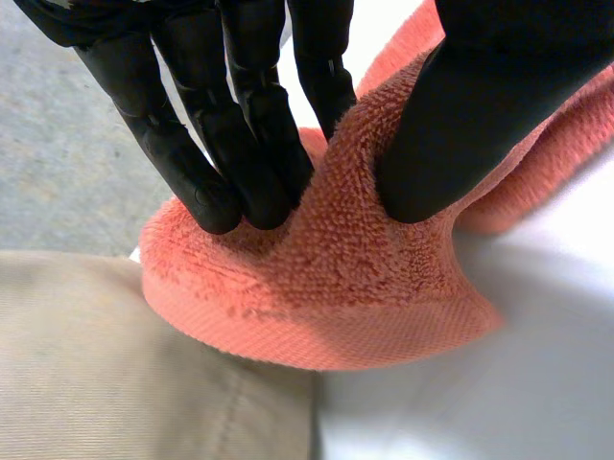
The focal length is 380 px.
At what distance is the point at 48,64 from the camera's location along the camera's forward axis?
1.662 feet

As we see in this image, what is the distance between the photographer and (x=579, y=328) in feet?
0.424

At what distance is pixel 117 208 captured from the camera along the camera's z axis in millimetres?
581

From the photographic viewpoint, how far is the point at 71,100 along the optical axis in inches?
20.71

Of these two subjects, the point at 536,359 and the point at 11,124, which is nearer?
the point at 536,359

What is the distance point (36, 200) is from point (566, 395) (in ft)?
2.056

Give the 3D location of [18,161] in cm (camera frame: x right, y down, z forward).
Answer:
(-39.4, -9.8, 50.9)

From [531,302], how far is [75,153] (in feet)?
1.956

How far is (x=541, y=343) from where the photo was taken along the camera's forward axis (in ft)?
0.444

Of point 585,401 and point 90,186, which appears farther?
point 90,186

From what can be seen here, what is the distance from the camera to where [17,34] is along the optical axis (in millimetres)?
485

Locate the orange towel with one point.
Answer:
(365, 288)

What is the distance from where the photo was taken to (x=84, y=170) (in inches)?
21.65

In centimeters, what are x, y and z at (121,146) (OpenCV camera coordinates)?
(-28.3, -13.2, 56.8)

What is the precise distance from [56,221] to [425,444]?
0.580 m

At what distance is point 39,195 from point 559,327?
619 millimetres

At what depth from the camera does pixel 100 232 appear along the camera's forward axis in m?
0.575

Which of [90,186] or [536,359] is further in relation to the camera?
[90,186]
